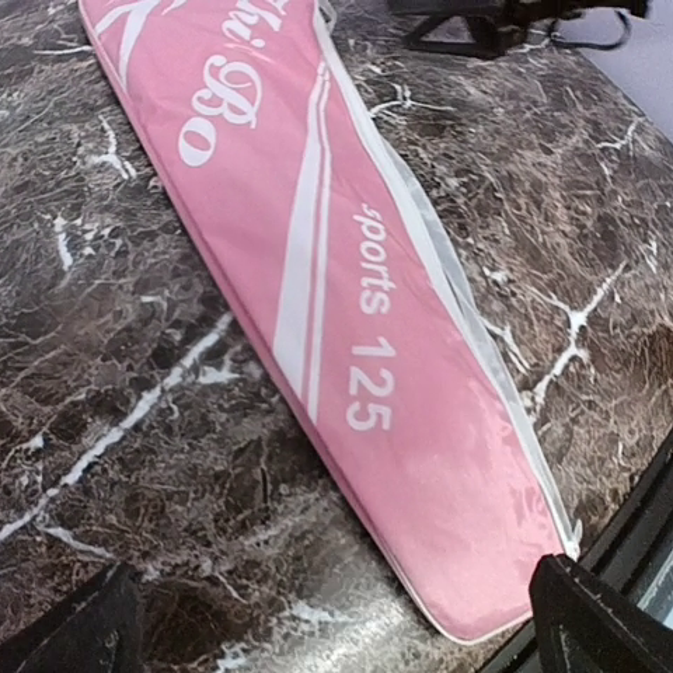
Question: How would you describe where the pink cover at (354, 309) is, relative to the fingers, on all three gripper axes, in centimetres?
Answer: Right: 0.9 cm; up: 0.8 cm; forward: 14.8 cm

